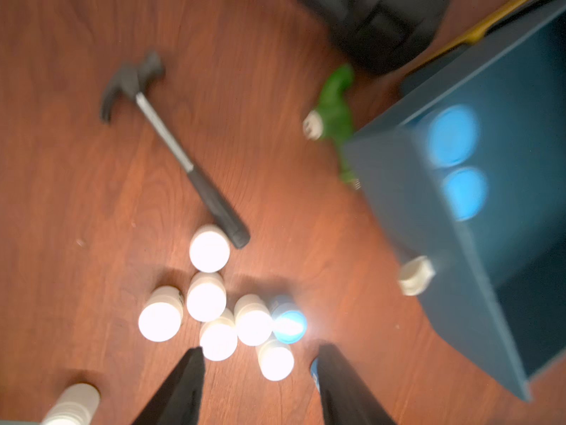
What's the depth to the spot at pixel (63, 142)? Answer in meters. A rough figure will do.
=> Roughly 0.19 m.
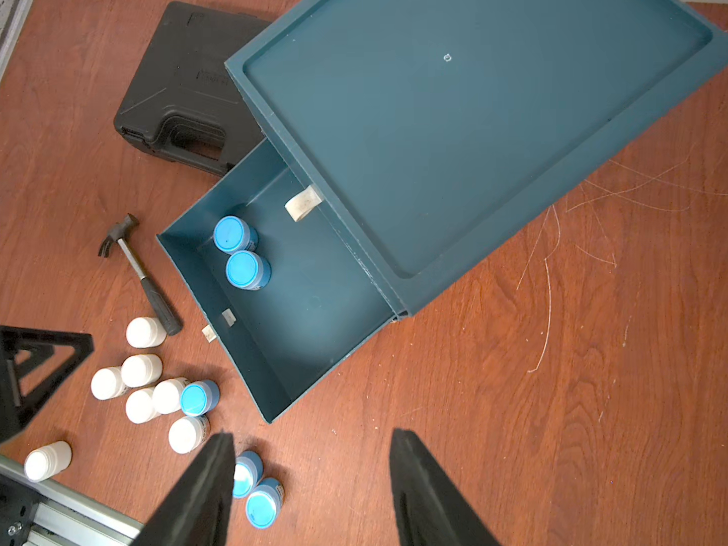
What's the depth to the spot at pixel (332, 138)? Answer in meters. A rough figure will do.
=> Roughly 0.19 m.
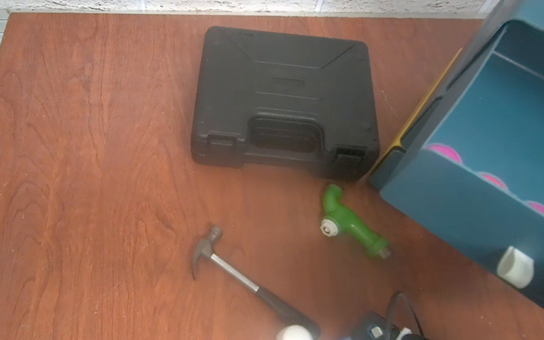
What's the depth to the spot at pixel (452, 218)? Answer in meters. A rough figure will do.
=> Roughly 0.26 m.
